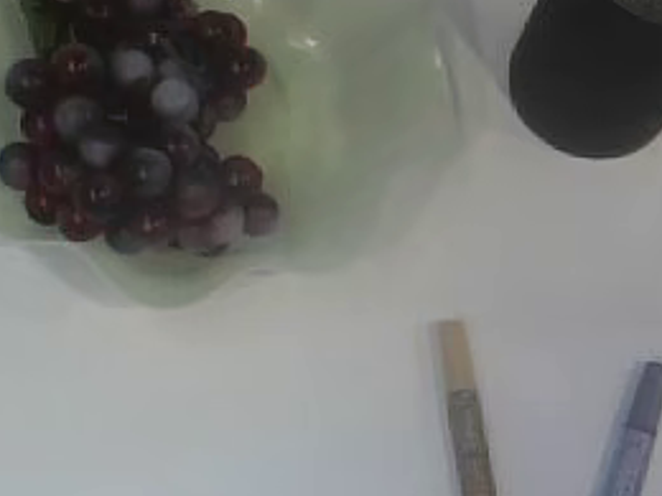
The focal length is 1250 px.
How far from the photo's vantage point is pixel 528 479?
20.40 inches

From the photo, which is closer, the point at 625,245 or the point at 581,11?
the point at 581,11

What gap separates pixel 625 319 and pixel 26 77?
274 millimetres

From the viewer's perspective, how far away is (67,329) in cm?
52.0

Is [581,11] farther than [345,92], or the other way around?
[345,92]

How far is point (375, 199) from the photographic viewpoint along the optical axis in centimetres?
56.0

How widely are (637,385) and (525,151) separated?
0.120 metres

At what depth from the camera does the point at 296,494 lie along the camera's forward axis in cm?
50.2

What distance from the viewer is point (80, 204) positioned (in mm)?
467

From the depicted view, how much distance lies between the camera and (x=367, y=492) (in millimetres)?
507

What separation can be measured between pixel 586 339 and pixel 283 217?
5.61 inches

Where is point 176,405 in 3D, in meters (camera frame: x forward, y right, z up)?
(0.512, -0.064, -0.065)

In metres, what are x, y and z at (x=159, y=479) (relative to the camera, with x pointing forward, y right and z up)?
(0.498, -0.069, -0.094)

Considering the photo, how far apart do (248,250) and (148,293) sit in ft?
0.147

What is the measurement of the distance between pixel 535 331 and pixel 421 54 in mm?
130

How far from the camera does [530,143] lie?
587 mm

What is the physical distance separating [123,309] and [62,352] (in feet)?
0.104

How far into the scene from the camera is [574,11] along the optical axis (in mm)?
520

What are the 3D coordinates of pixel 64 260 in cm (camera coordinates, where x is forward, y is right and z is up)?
(53.2, -11.4, -0.5)

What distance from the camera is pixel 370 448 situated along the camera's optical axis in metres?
0.515
